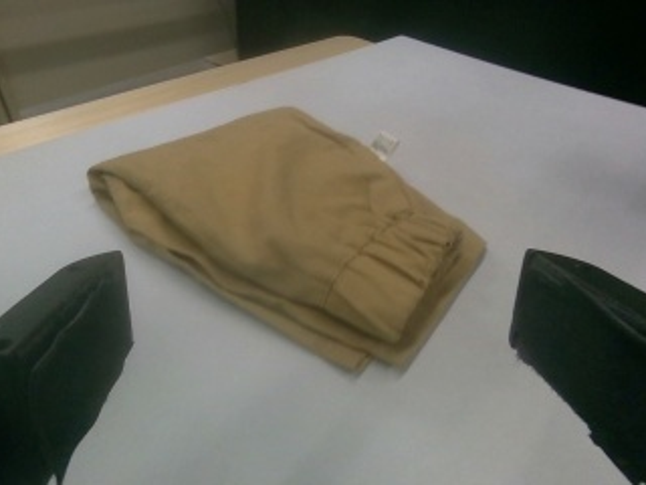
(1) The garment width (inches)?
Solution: 8.5 inches
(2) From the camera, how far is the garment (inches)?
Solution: 9.5 inches
